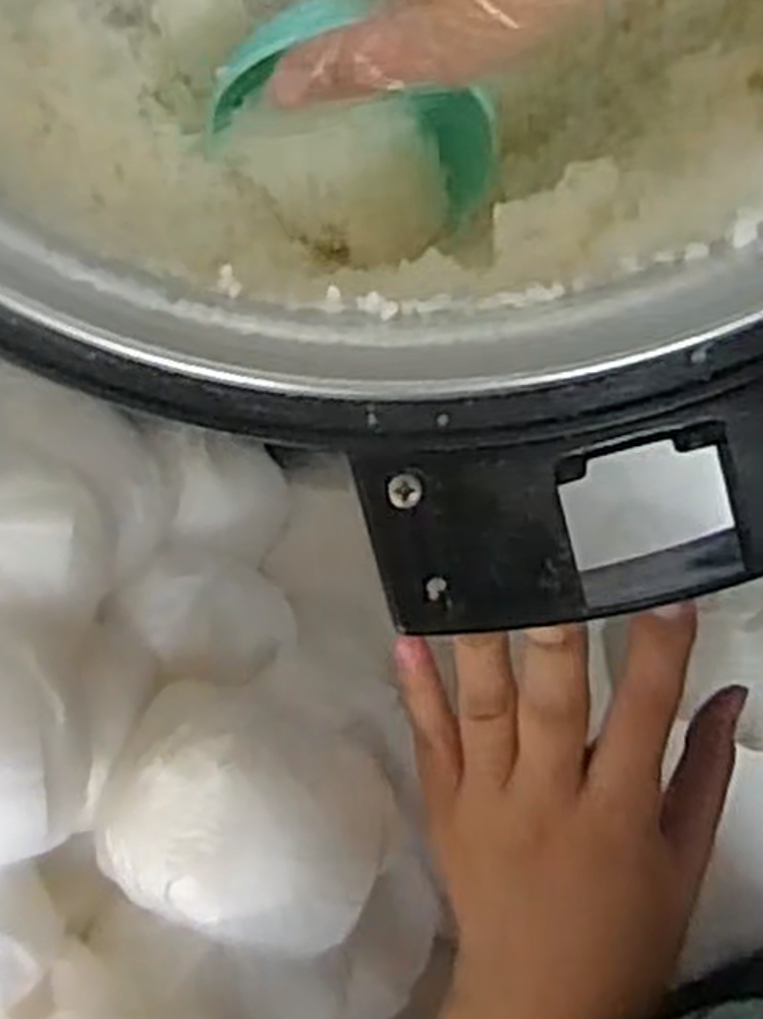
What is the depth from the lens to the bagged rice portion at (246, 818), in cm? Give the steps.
Opposite edges: (118, 759), (376, 880)
True span across the view ≈ 8.6 cm
Span in pixels = √((376 - 118)² + (880 - 759)²) = 285 px
Focal length ≈ 1140 px
Distance = focal length · true span / span in pixels = 1140 · 8.6 / 285 = 34.4 cm
